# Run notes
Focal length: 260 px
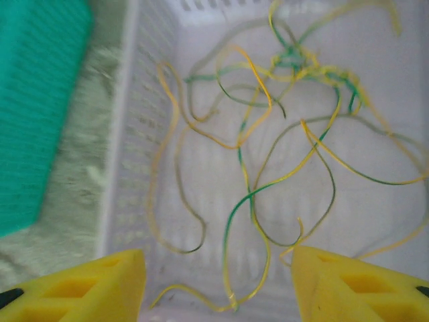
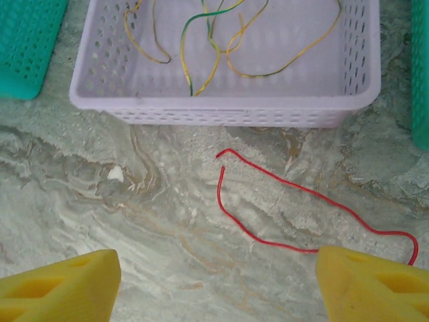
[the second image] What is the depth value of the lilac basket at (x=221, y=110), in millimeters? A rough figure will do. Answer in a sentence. The distance between the lens and the lilac basket at (x=221, y=110) is 206 mm.
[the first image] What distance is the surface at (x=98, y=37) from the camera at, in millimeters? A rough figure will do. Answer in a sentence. In camera coordinates, the surface at (x=98, y=37) has a depth of 328 mm.
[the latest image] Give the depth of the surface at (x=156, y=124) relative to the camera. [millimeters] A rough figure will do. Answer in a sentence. Looking through the camera, the surface at (x=156, y=124) is about 303 mm away.
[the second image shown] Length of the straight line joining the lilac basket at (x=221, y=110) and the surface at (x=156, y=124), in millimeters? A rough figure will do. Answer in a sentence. The real-world distance between the lilac basket at (x=221, y=110) and the surface at (x=156, y=124) is approximately 122 mm.
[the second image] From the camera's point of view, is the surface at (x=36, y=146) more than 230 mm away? Yes
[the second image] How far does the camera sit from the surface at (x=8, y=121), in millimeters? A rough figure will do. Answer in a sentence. The z-distance from the camera to the surface at (x=8, y=121) is 357 mm.
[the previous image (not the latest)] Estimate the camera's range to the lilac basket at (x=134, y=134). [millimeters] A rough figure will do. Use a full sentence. The distance between the camera and the lilac basket at (x=134, y=134) comes out to 221 mm.
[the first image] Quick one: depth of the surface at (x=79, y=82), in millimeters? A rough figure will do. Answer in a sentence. Along the camera's viewing axis, the surface at (x=79, y=82) is 324 mm out.
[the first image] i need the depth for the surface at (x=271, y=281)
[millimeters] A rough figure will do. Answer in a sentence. Judging by eye, the surface at (x=271, y=281) is 233 mm from the camera.
